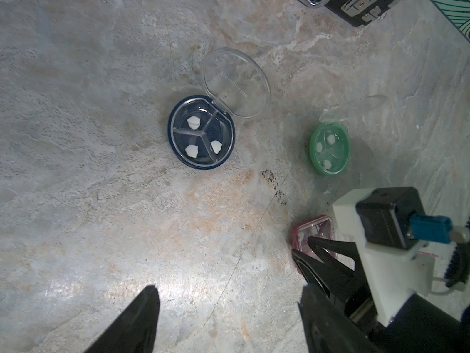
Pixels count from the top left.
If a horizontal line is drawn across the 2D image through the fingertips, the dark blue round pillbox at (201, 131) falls above it.
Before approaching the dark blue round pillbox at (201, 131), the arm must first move 3 centimeters left and 3 centimeters up.
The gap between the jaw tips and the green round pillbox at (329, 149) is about 27 centimeters.
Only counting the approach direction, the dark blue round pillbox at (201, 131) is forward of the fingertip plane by 16 centimeters.
